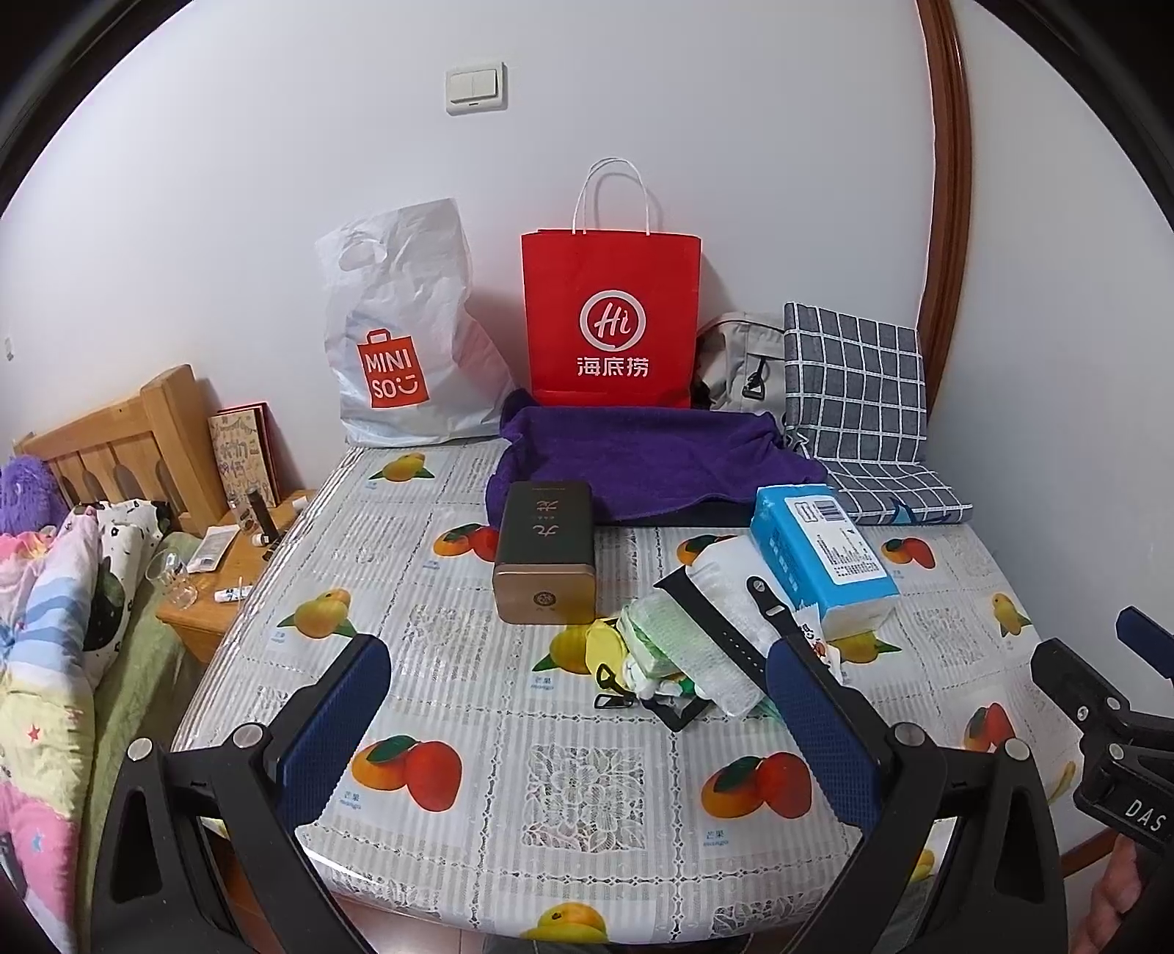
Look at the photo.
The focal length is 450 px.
Would cropping away the right half of the photo leave the blue tissue pack in it?
no
Which vertical edge of the frame is not the closest one to the blue tissue pack, left or right?
left
